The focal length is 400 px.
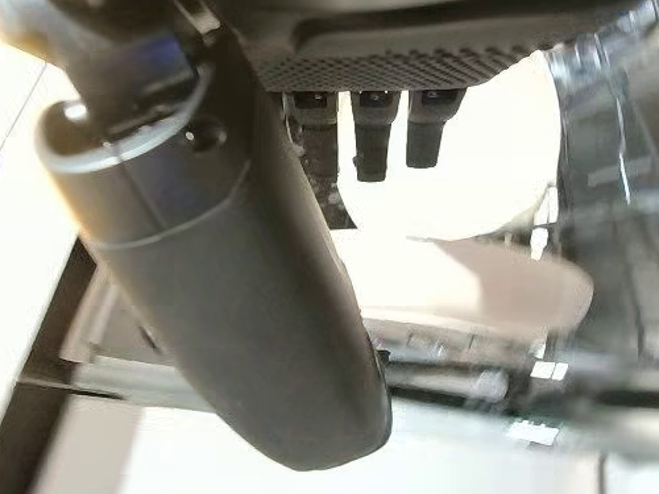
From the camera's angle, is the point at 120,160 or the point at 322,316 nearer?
the point at 120,160

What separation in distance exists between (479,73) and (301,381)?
69mm

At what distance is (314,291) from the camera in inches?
2.73

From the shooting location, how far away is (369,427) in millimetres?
95

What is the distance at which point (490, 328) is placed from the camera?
0.208 metres

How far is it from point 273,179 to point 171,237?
0.016 meters

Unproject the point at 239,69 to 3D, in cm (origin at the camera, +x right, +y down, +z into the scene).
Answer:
(-1.1, -2.3, 5.1)

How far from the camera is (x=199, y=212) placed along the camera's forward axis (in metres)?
0.052

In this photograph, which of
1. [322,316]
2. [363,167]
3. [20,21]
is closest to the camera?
[20,21]

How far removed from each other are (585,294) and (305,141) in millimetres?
188

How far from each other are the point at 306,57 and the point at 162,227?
0.117 ft

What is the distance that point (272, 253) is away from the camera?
0.060 meters

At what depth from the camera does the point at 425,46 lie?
0.204 feet

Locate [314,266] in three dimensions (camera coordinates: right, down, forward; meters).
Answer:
(-0.003, 0.003, 0.069)

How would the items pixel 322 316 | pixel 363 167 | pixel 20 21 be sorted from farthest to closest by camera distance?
pixel 363 167 > pixel 322 316 > pixel 20 21

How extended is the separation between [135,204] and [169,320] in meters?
0.021

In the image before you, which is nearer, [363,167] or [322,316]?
[322,316]

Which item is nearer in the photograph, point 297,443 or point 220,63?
point 220,63

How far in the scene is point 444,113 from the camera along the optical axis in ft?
0.415

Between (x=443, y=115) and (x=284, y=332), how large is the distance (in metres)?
0.094

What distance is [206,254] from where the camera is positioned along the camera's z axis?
5.6 cm

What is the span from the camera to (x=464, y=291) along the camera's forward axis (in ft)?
0.669

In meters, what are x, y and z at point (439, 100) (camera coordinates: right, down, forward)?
(0.034, -0.045, 0.120)
